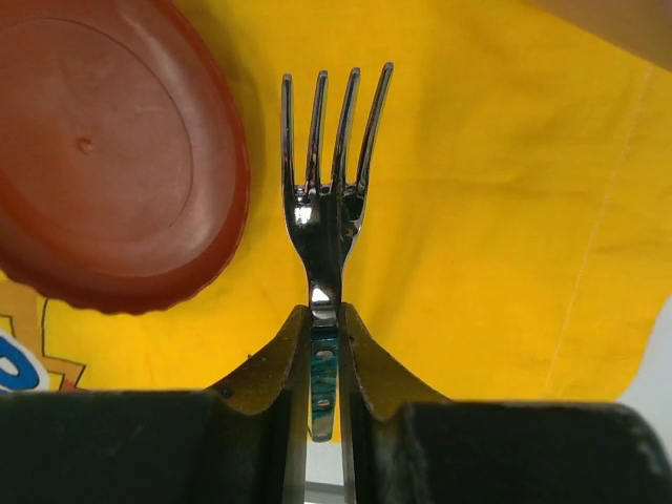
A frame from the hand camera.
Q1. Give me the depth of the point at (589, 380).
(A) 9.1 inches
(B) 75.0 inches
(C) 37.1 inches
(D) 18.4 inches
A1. A

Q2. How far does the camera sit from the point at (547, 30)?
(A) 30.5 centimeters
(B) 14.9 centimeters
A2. B

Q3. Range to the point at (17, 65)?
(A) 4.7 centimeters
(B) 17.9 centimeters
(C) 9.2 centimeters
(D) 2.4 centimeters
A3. B

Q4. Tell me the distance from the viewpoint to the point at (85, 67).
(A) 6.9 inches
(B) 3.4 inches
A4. A

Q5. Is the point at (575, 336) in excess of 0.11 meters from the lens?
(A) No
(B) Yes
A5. B

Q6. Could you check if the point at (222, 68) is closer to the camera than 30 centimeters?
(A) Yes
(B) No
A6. A

